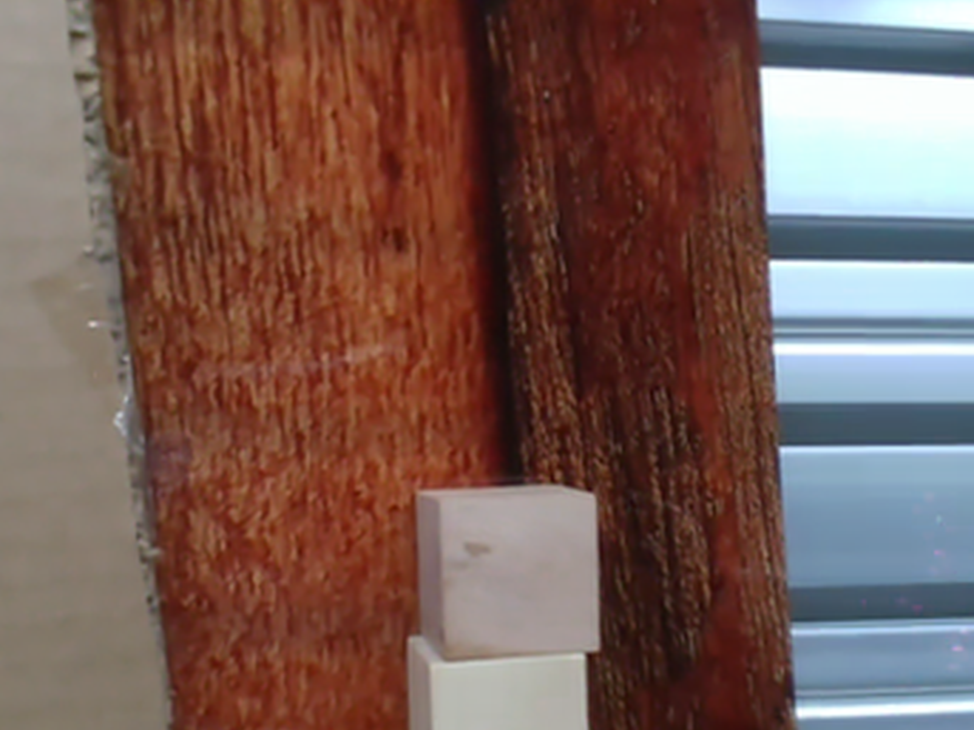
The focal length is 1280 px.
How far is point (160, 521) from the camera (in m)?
0.252
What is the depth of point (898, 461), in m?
0.282
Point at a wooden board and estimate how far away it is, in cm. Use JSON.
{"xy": [623, 66], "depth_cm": 26.3}
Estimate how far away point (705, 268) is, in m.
0.269
